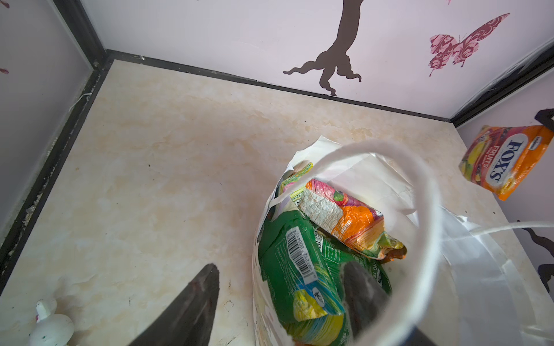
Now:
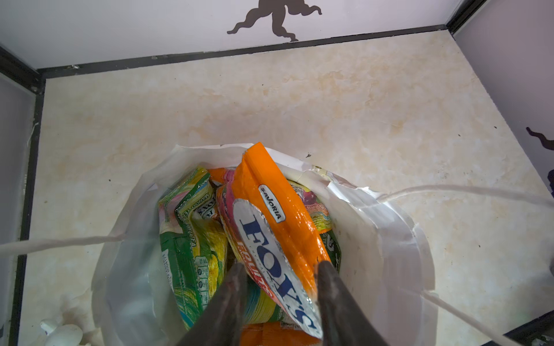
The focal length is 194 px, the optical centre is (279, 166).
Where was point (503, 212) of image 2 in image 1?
hidden
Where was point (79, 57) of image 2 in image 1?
[150, 51]
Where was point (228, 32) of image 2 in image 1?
[284, 72]
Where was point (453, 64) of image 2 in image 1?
[458, 151]
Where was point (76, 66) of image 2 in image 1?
[143, 57]
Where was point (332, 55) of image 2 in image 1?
[364, 115]
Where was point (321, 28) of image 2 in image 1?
[357, 92]
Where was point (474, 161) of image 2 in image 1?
hidden
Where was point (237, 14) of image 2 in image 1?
[297, 61]
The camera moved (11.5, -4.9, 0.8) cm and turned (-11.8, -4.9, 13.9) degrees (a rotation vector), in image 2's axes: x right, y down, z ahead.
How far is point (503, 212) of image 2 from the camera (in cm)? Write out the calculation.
Same point in image 1: hidden, so can't triangulate
Depth ≈ 43.6 cm
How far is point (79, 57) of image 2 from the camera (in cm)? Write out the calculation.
Same point in image 1: (150, 51)
Lens distortion: small, but non-square pixels can throw off triangulation
Depth ≈ 45.4 cm
